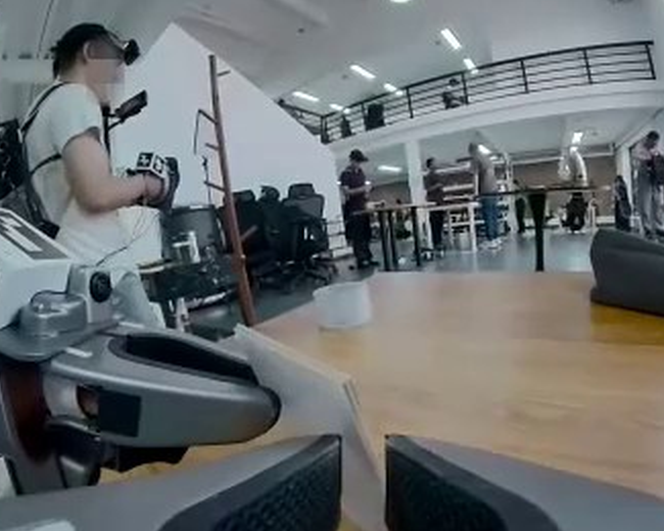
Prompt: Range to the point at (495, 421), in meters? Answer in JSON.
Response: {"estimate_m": 0.236}

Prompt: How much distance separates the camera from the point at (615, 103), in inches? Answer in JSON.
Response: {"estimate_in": 145.4}

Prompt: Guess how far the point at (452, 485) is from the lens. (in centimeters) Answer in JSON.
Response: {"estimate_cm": 6.3}

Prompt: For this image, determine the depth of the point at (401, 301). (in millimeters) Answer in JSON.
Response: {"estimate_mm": 672}

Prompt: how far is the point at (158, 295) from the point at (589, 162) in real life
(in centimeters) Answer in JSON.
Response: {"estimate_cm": 747.4}

